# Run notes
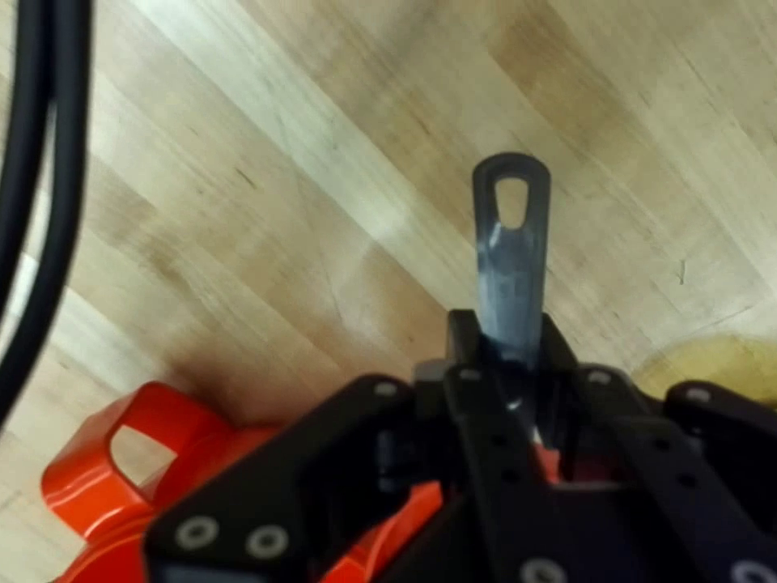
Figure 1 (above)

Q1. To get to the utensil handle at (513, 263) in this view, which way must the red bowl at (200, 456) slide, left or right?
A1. right

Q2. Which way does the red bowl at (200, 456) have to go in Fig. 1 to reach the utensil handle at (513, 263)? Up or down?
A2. up

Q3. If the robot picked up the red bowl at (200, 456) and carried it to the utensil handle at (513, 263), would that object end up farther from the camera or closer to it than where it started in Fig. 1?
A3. closer

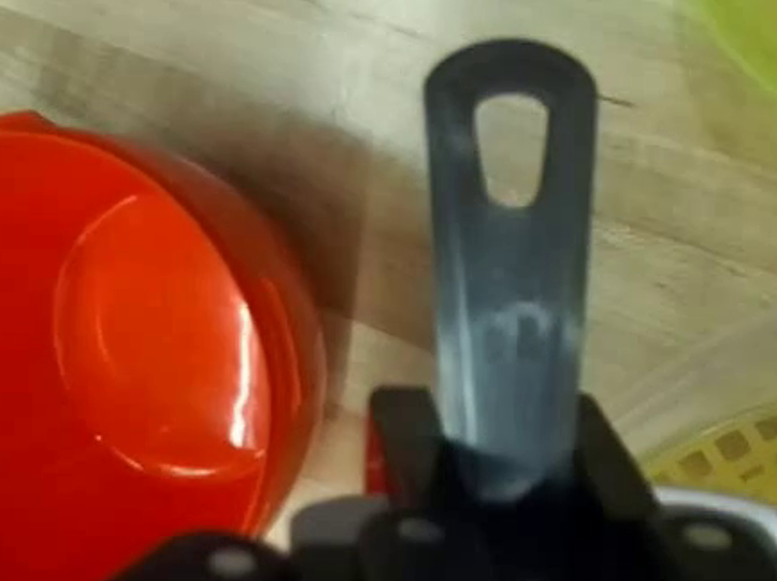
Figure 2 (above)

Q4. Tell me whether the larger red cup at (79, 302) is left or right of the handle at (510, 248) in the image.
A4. left

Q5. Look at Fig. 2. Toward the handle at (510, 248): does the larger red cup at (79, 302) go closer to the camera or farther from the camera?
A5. closer

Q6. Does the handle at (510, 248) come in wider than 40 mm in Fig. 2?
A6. no

